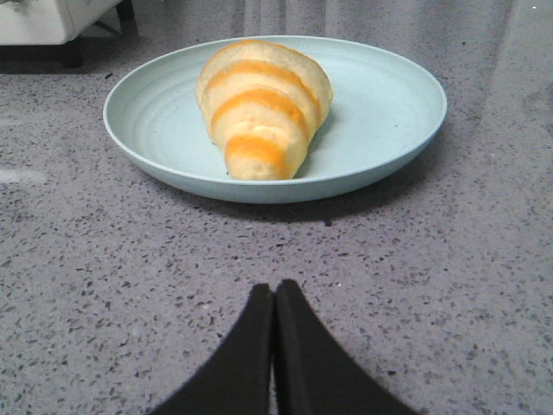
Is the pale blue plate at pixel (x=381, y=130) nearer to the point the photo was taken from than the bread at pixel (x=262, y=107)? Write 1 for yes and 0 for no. 0
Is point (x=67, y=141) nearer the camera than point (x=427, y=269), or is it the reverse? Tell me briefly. Point (x=427, y=269) sits closer.
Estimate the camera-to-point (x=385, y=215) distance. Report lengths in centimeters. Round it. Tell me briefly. About 21cm from the camera.
